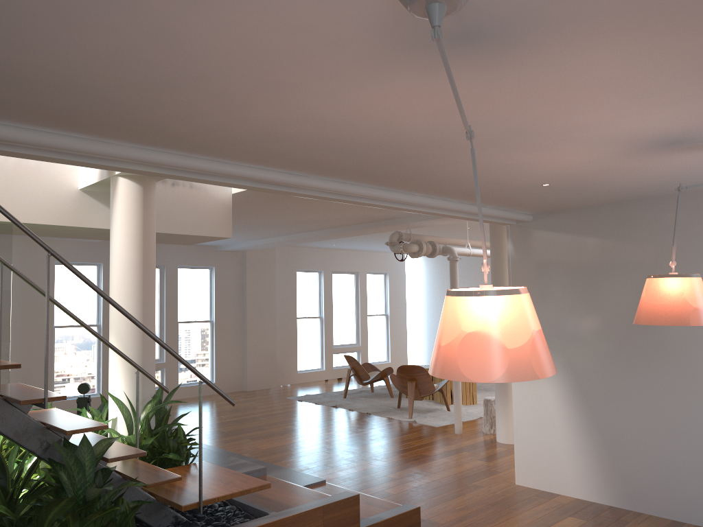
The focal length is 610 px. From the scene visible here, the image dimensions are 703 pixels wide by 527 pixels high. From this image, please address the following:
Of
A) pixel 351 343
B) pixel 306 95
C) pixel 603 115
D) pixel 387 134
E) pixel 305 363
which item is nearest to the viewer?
pixel 306 95

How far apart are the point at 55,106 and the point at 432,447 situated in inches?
218

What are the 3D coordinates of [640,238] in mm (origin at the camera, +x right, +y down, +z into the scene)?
(2187, -190, 4613)

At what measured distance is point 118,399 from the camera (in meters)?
4.26

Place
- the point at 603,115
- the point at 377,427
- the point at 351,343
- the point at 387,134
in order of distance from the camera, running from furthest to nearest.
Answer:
the point at 351,343, the point at 377,427, the point at 387,134, the point at 603,115

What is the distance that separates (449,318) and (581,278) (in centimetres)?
362

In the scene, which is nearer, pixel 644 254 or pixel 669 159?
pixel 669 159

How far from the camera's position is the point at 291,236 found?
9.62 m

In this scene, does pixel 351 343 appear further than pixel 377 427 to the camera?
Yes

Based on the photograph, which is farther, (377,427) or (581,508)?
(377,427)

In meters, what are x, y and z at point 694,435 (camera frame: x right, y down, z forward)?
(2.42, 1.21, 4.30)

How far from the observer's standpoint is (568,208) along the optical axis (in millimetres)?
5035

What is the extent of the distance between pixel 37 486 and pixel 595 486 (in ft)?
13.0

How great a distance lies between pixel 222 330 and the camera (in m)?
11.3

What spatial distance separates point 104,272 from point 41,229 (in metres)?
4.95

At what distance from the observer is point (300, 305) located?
1275cm

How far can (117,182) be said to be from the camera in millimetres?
4496

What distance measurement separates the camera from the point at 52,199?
4.86 m

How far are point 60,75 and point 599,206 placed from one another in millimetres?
4100

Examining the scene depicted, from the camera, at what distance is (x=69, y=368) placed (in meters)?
9.46

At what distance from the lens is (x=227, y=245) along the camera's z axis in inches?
431

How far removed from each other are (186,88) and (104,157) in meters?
0.89

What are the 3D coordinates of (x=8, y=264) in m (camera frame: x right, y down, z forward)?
(-1.93, 0.01, 3.43)
